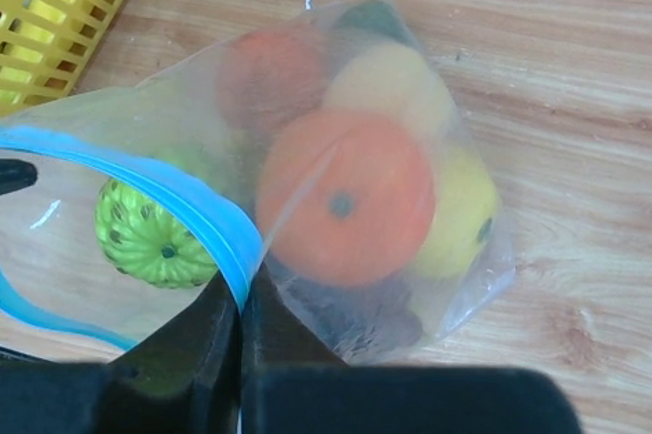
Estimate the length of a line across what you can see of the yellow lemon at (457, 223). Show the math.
Physical size ≈ 8.4 cm
Edges: (444, 279), (474, 156)
Apparent size = √((474 − 444)² + (279 − 156)²) = 127 px
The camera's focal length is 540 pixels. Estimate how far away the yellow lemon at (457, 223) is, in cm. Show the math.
Depth = focal length × physical size ÷ apparent size = 540 × 8.4 ÷ 127 = 35.7 cm
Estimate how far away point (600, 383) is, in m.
0.344
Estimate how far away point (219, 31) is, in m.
0.391
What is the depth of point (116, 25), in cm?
40.5
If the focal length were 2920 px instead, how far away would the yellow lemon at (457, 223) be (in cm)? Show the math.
Depth = focal length × physical size ÷ apparent size = 2920 × 8.4 ÷ 127 = 193.1 cm
